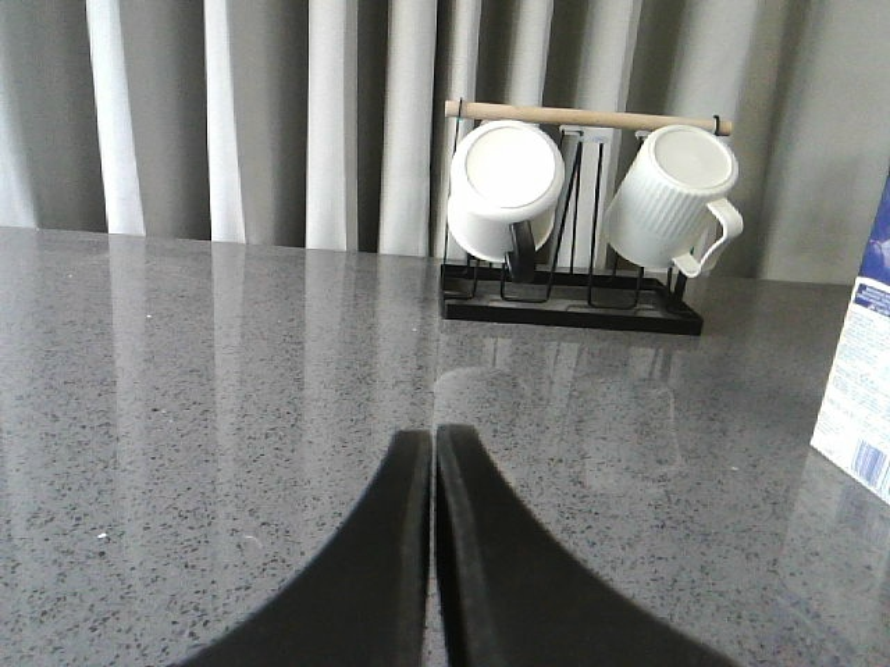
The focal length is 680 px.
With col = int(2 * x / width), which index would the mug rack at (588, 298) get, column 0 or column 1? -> column 1
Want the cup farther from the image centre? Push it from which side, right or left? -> left
